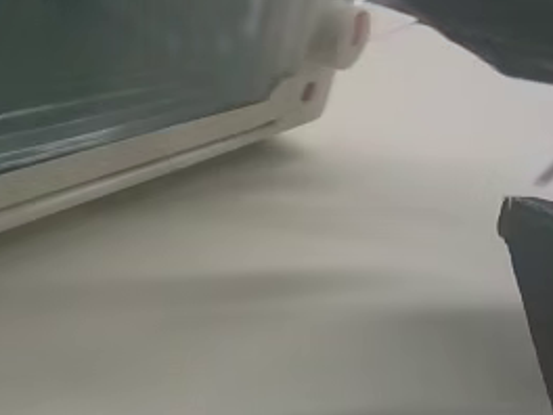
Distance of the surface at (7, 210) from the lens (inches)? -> Approx. 11.4 inches.
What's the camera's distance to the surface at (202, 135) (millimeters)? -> Approx. 383 millimeters.
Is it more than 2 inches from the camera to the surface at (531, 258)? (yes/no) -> Yes.
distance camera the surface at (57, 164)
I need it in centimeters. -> Approx. 30.2 centimeters.
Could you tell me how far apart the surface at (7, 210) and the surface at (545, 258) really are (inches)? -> Approx. 9.1 inches.
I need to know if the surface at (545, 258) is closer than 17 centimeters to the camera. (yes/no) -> Yes.
